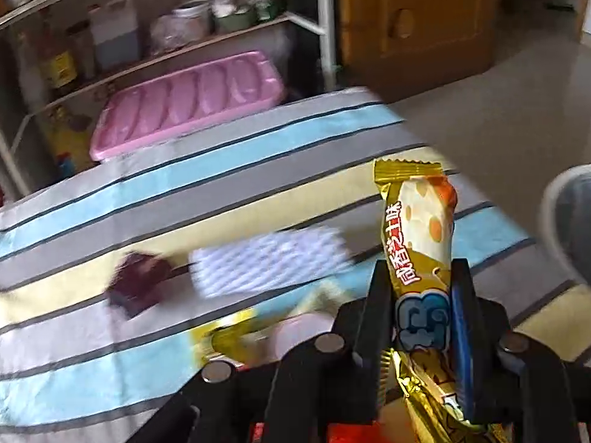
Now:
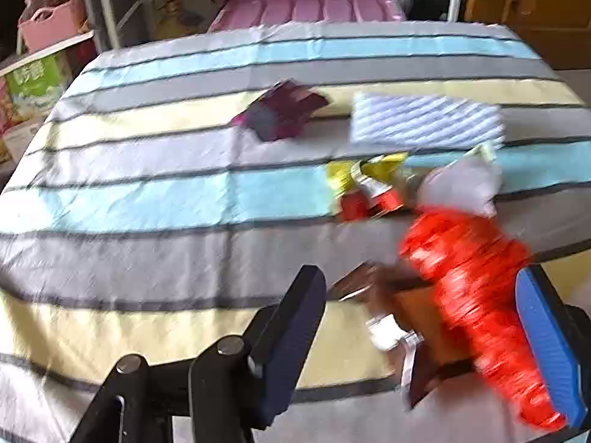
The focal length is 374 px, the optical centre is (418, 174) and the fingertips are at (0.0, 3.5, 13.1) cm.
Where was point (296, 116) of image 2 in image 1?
[150, 287]
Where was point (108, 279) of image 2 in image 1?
out of view
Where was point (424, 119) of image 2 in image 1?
[263, 265]
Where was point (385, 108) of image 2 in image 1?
[226, 261]
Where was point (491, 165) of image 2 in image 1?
[333, 305]
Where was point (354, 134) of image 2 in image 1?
[207, 292]
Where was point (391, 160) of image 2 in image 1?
[241, 321]
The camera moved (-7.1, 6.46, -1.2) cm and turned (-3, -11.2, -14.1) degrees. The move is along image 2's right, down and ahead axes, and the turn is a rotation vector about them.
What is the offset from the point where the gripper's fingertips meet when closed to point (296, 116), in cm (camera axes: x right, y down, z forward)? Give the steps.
Same point in image 1: (150, 287)
Lens distortion: too large to triangulate
Estimated depth ~ 24.1 cm
Right of the camera ~ -8.2 cm
Down from the camera ~ -3.9 cm
Offset = (right, down, depth) - fingertips = (-8.2, -3.9, 24.1) - (0.0, 3.5, 13.1) = (-8.2, -7.4, 11.0) cm
Between the fingers? no
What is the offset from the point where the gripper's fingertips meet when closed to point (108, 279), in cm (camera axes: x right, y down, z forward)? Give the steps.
Same point in image 1: out of view, so can't triangulate
Estimated depth ~ 15.8 cm
Right of the camera ~ -18.4 cm
Down from the camera ~ 6.3 cm
Offset = (right, down, depth) - fingertips = (-18.4, 6.3, 15.8) - (0.0, 3.5, 13.1) = (-18.4, 2.8, 2.7) cm
Between the fingers? no
